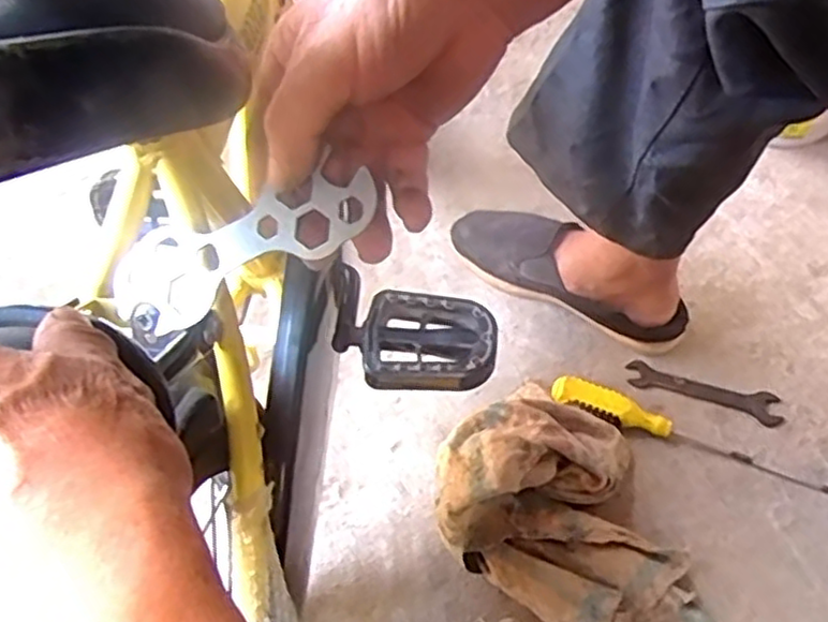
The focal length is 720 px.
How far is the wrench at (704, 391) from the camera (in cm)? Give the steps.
Edge pixels: (625, 367), (769, 410)
Actual span across the line of sight ≈ 14.3 cm
Span in the image = √((769 − 625)² + (410 − 367)²) = 150 px
Depth = focal length × actual span / span in the image = 720 × 14.3 / 150 = 68.6 cm
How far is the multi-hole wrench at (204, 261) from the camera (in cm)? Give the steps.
Edge pixels: (115, 307), (373, 178)
Actual span across the line of sight ≈ 12.2 cm
Span in the image = √((373 − 115)² + (307 − 178)²) = 288 px
Depth = focal length × actual span / span in the image = 720 × 12.2 / 288 = 30.5 cm
